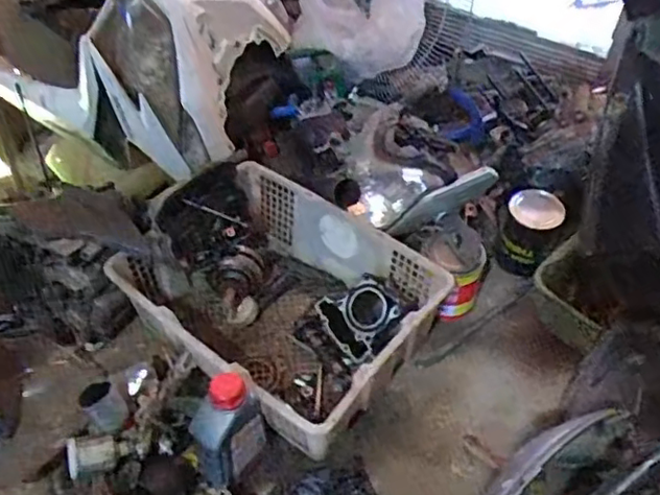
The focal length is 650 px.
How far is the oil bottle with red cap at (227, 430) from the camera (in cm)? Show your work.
Endpoints: (213, 377), (240, 475)
Physical size ≈ 14.6 cm
Apparent size = sqrt((240 - 213)^2 + (475 - 377)^2) = 102 px
Depth = focal length * physical size / apparent size = 650 * 14.6 / 102 = 93.0 cm
